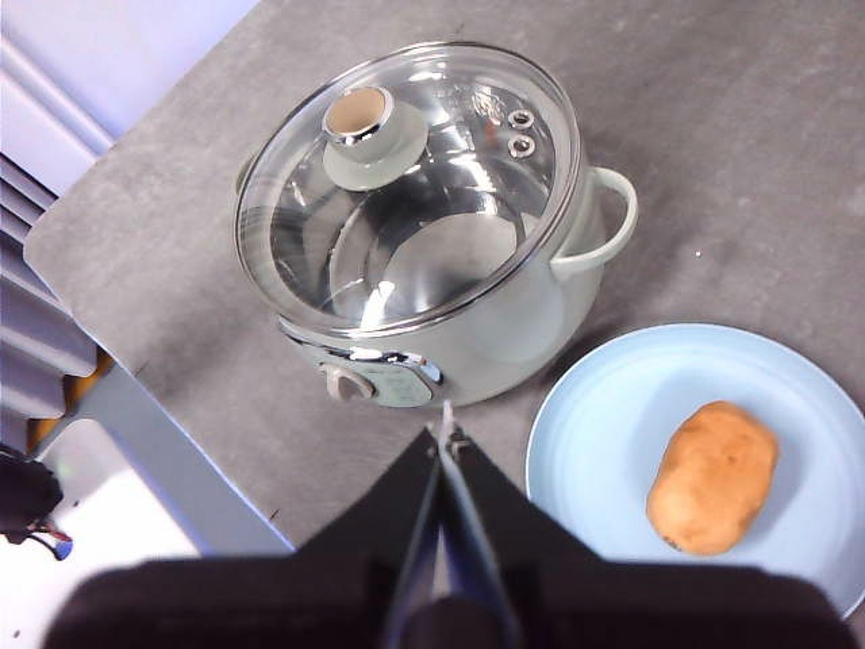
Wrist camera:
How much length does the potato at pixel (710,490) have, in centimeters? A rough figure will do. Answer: 9 centimeters
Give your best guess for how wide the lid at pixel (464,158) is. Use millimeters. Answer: 233 millimeters
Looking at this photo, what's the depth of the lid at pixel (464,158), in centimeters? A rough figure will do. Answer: 49 centimeters
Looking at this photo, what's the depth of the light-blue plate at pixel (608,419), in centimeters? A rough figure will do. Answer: 41 centimeters
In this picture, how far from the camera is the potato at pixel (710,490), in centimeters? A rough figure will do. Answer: 33 centimeters
